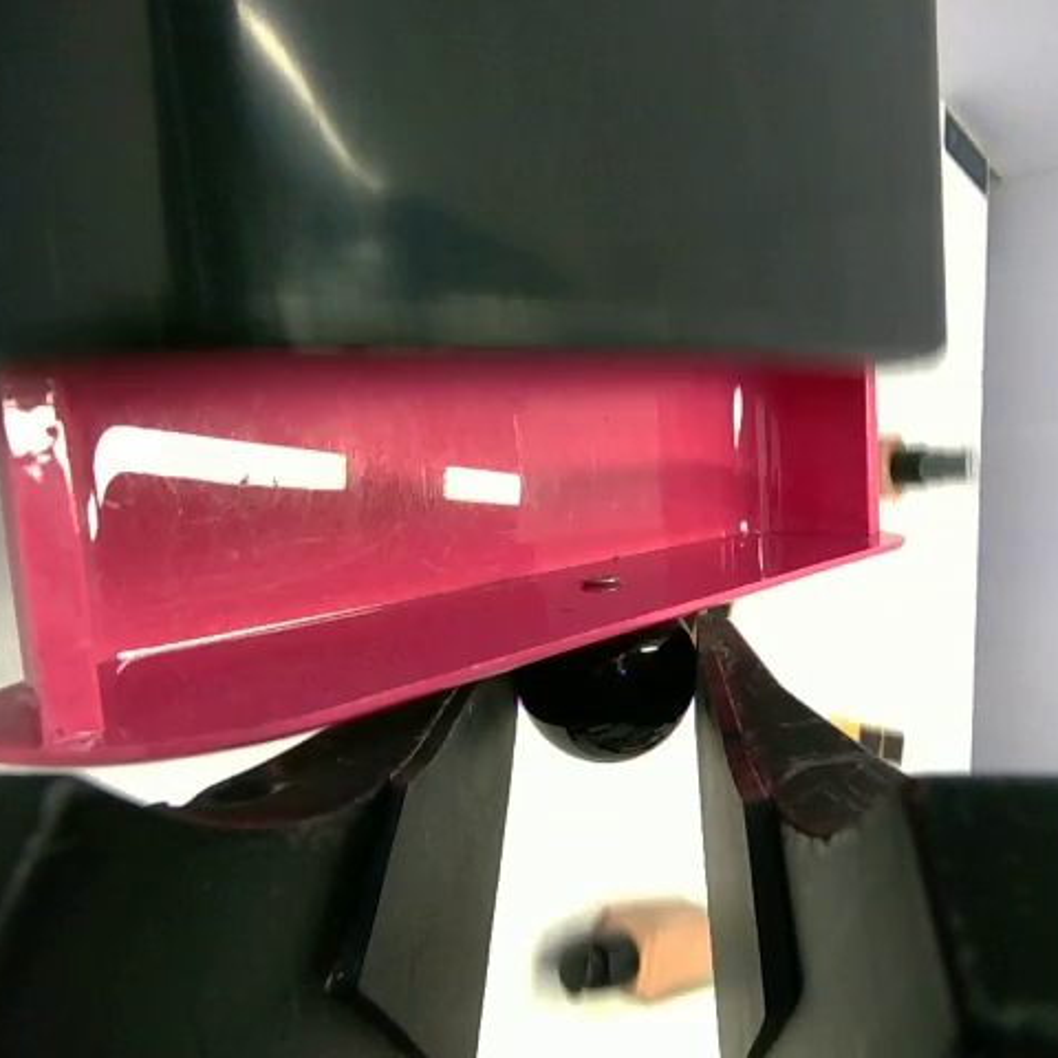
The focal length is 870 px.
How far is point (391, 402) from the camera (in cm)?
14.6
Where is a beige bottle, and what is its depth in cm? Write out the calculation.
Position in the image: (646, 948)
Endpoints: (634, 902), (634, 997)
Apparent span = 997 - 902 = 95 px
Actual span ~ 3.9 cm
Distance = focal length * actual span / apparent span = 870 * 3.9 / 95 = 35.7 cm
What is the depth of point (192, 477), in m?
0.122
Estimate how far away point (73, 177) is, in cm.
6.4
